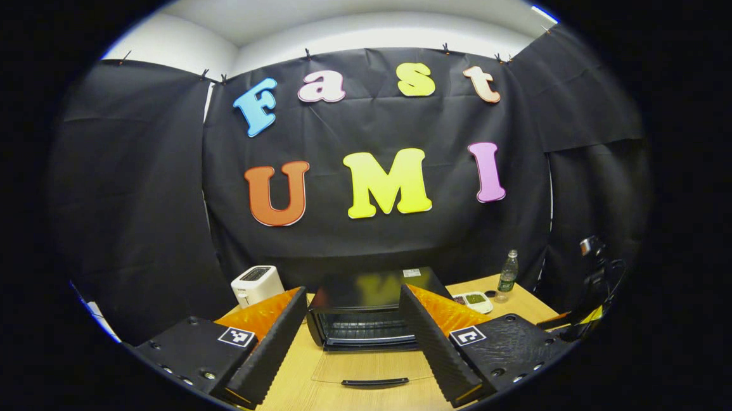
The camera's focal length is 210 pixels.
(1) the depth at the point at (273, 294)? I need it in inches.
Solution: Around 22.9 inches.
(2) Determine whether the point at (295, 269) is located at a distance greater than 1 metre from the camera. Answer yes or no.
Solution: No.
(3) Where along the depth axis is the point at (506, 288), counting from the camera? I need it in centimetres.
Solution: Around 45.2 centimetres.
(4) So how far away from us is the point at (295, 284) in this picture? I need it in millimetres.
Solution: Around 751 millimetres.
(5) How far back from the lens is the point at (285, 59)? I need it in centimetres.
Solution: Around 75.4 centimetres.
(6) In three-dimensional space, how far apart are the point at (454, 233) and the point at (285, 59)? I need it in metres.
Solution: Around 1.283 metres.
